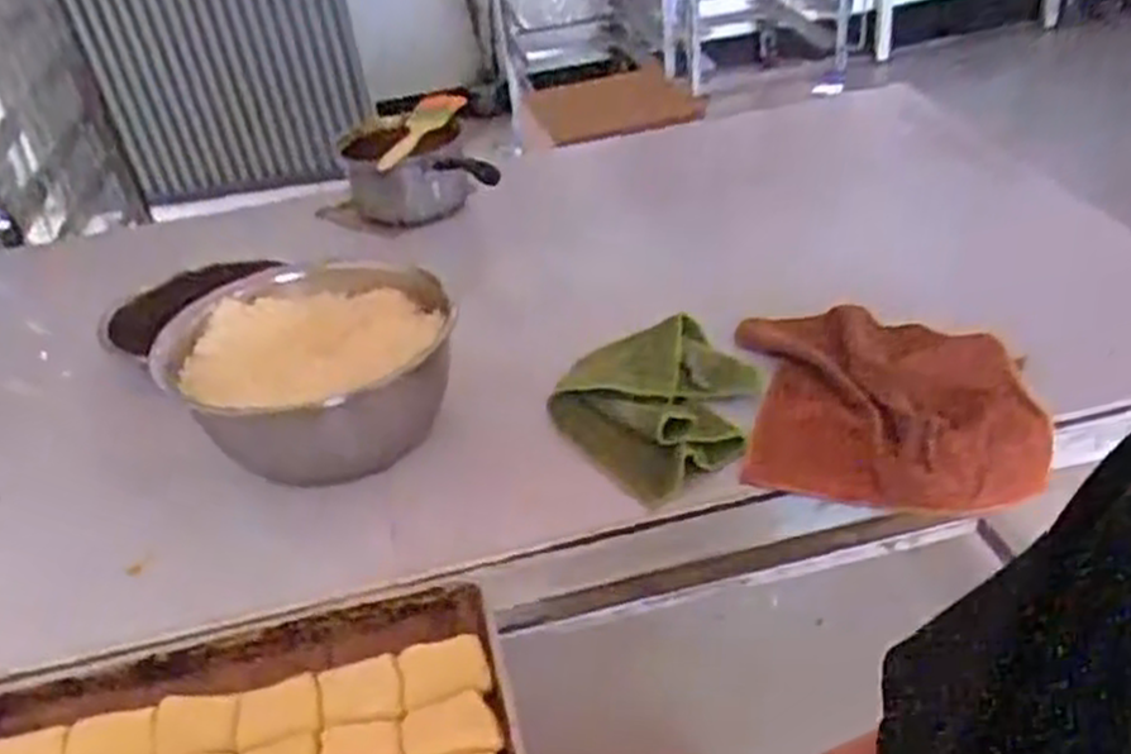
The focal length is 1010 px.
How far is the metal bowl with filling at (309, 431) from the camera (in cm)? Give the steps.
Opposite edges: (148, 366), (451, 366)
Physical span ~ 26.4 cm
Span in pixels = 451 - 148 = 303 px
Depth = focal length * physical span / span in pixels = 1010 * 26.4 / 303 = 88.0 cm
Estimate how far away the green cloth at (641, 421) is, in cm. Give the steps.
Opposite edges: (597, 348), (726, 465)
Physical span ~ 15.0 cm
Span in pixels = sqrt((726 - 597)**2 + (465 - 348)**2) = 174 px
Depth = focal length * physical span / span in pixels = 1010 * 15.0 / 174 = 87.1 cm
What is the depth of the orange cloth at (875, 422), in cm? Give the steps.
Opposite edges: (766, 390), (1054, 438)
Physical span ~ 25.8 cm
Span in pixels = sqrt((1054 - 766)**2 + (438 - 390)**2) = 292 px
Depth = focal length * physical span / span in pixels = 1010 * 25.8 / 292 = 89.2 cm
